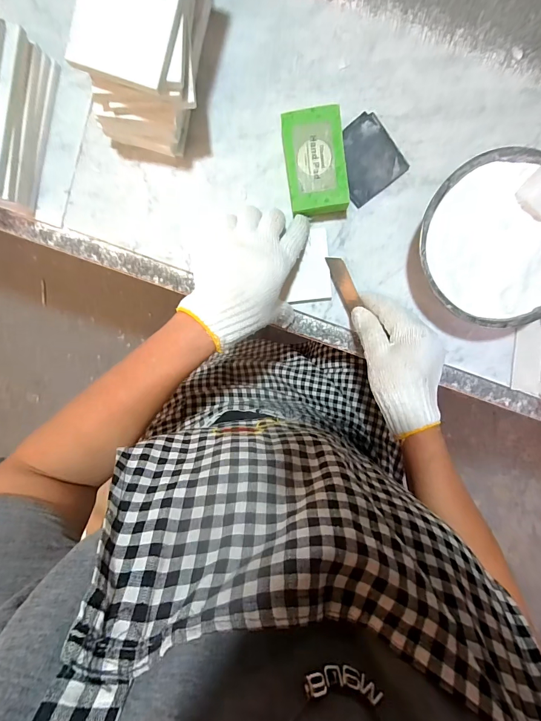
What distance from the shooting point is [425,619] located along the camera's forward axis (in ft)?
0.538

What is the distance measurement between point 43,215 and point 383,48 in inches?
16.18

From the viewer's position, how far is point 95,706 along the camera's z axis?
12.3cm

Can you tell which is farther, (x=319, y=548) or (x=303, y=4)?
(x=303, y=4)

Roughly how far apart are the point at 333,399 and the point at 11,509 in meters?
0.354

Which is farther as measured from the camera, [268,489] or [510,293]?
[510,293]

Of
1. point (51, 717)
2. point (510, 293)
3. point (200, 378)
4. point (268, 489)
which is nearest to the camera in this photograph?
point (51, 717)

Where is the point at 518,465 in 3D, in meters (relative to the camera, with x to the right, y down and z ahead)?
(0.902, 0.382, 1.234)

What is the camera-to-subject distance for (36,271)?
1173 millimetres

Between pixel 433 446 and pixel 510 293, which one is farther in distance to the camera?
pixel 510 293

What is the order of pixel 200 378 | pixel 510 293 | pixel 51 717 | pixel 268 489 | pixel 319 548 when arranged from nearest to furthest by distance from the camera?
pixel 51 717 < pixel 319 548 < pixel 268 489 < pixel 510 293 < pixel 200 378

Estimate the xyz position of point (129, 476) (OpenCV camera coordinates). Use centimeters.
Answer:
(-8.5, 7.1, 20.5)

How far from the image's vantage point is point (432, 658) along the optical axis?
0.523 ft

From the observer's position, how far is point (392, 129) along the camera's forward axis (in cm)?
36.5

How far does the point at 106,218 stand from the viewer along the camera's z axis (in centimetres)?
37.9

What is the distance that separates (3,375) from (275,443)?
1404 millimetres

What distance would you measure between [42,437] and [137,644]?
0.674 feet

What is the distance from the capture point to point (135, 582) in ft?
0.506

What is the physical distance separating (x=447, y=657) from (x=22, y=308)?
1471 mm

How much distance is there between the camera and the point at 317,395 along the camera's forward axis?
0.472m

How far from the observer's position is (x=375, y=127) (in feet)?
1.182

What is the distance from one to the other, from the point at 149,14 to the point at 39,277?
45.68 inches

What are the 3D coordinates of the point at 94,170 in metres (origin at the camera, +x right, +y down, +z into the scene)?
(-0.192, -0.208, 0.371)
